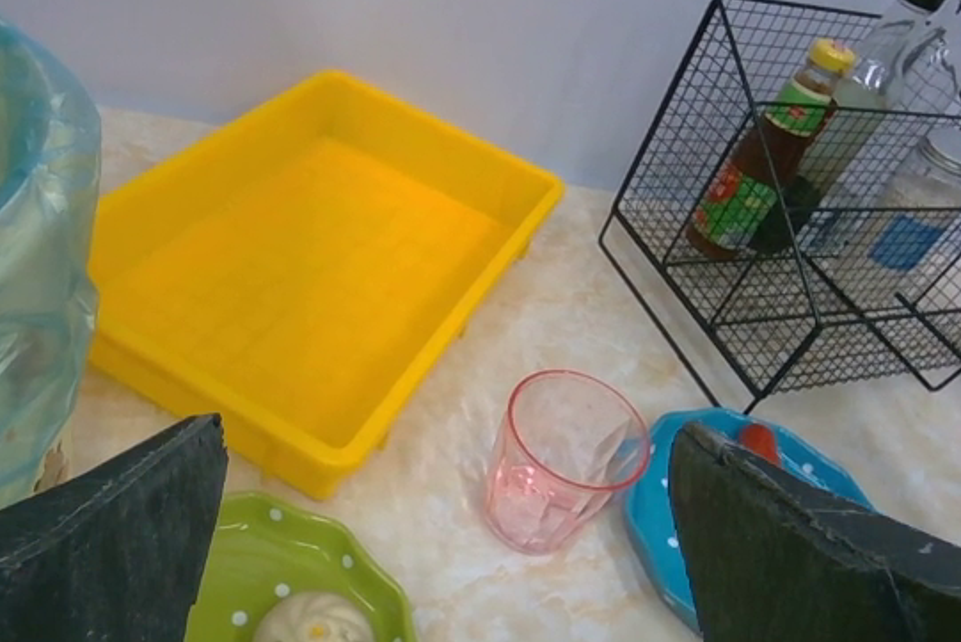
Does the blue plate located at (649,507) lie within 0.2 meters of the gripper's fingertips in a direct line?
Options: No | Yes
No
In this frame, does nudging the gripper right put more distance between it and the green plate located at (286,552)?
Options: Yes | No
Yes
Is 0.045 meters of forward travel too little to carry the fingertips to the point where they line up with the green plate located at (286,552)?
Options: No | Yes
Yes
